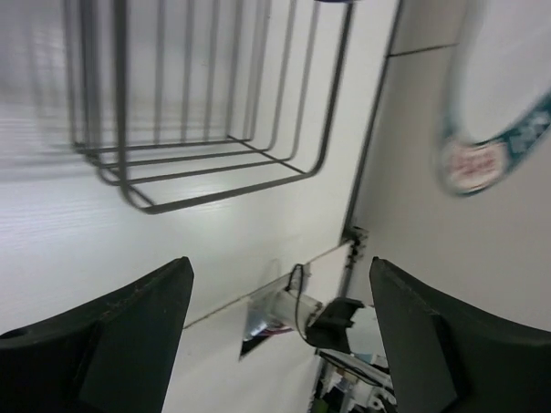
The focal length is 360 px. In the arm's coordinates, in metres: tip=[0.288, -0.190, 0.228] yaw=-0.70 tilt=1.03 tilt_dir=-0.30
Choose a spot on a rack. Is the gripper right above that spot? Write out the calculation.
Rack: at (192, 107)
Spot straight below the gripper: (26, 163)
Error right in the image ~ 0.153 m
Error up in the image ~ 0.009 m
Image right, in the arm's axes = (cos(yaw), sin(yaw)) = (cos(-0.70), sin(-0.70)) = (0.765, -0.644)
Image up, in the arm's axes = (-sin(yaw), cos(yaw)) = (0.644, 0.765)
Move = error right * image right + error up * image up = 0.153 * (0.765, -0.644) + 0.009 * (0.644, 0.765) = (0.123, -0.092) m
New position = tip + move = (0.288, -0.190) + (0.123, -0.092) = (0.411, -0.282) m
Length of the move = sqrt(0.123**2 + (-0.092)**2) = 0.154 m
Lined up (within 0.02 m)? 0.154 >= 0.02, so no
